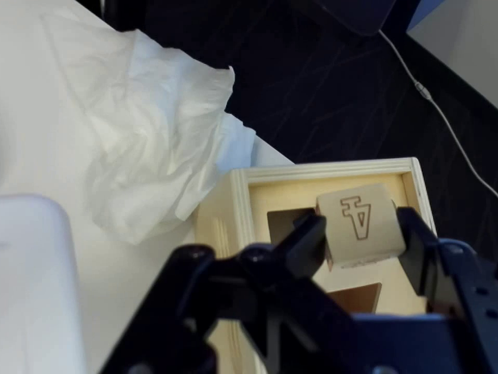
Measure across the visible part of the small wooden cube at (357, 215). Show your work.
Real span ≈ 3.2 cm
Edges: (352, 188), (368, 263)
Span in pixels = sqrt((368 - 352)^2 + (263 - 188)^2) = 77 px
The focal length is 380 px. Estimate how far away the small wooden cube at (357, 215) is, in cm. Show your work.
Depth = focal length * real span / span in pixels = 380 * 3.2 / 77 = 15.8 cm
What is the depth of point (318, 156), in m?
1.408
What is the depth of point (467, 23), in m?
1.472
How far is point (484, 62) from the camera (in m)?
1.559
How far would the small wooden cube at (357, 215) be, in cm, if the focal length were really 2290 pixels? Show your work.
Depth = focal length * real span / span in pixels = 2290 * 3.2 / 77 = 95.2 cm
